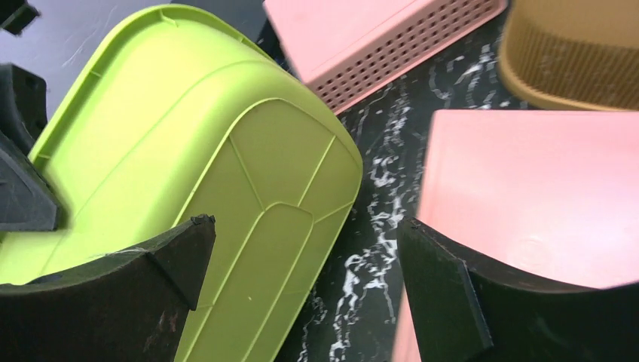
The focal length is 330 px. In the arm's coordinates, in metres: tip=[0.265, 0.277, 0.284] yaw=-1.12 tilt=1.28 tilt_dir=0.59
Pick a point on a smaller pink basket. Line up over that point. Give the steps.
Smaller pink basket: pixel (356, 41)
Going straight down, the gripper lands at: (394, 268)
Error right in the image: about -0.021 m
Error up in the image: about 0.278 m
Image right, in the arm's axes = (cos(yaw), sin(yaw)) = (cos(-1.12), sin(-1.12)) = (0.436, -0.900)
Image up, in the arm's axes = (-sin(yaw), cos(yaw)) = (0.900, 0.436)
Move = error right * image right + error up * image up = -0.021 * (0.436, -0.900) + 0.278 * (0.900, 0.436) = (0.241, 0.140) m
Target = tip + move = (0.265, 0.277) + (0.241, 0.140) = (0.506, 0.417) m
Length of the move = sqrt(0.241^2 + 0.140^2) = 0.279 m
Already lined up (within 0.02 m)? 0.279 >= 0.02, so no
